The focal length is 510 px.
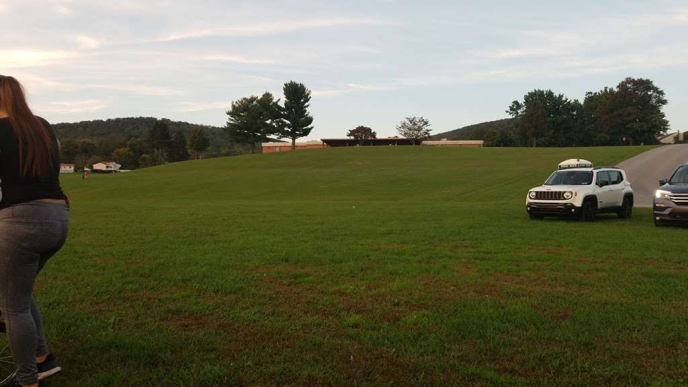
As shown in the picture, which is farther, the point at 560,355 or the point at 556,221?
the point at 556,221

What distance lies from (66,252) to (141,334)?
549 centimetres

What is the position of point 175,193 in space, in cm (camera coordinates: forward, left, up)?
(3684, 1232, 2)

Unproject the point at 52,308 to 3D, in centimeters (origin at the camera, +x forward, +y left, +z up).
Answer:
(555, 321, -126)

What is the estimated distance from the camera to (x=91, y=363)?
13.3ft

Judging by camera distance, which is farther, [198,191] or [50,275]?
[198,191]

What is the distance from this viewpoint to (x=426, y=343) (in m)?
4.46

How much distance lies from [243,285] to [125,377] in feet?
9.24

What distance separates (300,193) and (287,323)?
99.2 feet

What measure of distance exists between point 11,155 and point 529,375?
392cm

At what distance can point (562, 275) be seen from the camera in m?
7.41

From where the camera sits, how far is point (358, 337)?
15.2ft

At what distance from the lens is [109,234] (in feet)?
39.0

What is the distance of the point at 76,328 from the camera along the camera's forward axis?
4.87 metres

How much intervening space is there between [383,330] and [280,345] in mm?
1014

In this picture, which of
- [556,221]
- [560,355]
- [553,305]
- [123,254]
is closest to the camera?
[560,355]

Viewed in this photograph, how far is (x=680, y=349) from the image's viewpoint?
171 inches

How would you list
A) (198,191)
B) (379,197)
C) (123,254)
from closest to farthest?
(123,254) < (379,197) < (198,191)

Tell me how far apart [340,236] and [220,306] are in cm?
597

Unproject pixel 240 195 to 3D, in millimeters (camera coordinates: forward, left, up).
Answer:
(34812, 7148, -116)

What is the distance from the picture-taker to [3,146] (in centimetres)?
323

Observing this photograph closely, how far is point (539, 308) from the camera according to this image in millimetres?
5578

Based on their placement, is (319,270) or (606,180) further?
(606,180)
